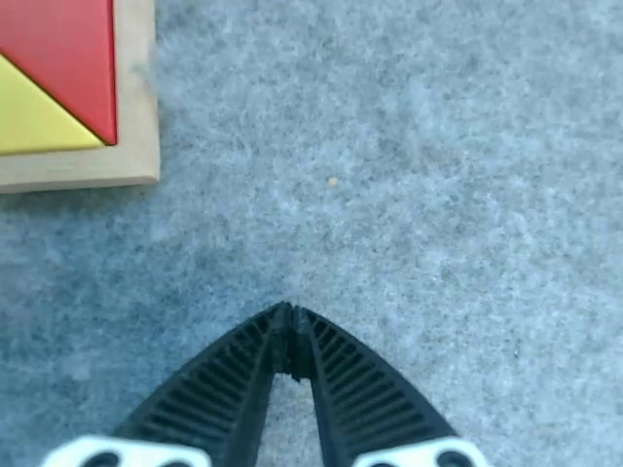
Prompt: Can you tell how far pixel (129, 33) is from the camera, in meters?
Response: 0.132

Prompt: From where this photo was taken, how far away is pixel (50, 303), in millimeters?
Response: 130

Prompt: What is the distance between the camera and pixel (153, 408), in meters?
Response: 0.087

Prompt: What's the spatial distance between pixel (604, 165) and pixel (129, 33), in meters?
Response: 0.155

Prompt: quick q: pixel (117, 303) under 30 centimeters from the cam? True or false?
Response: True.

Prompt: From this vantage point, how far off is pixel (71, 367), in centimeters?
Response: 12.8

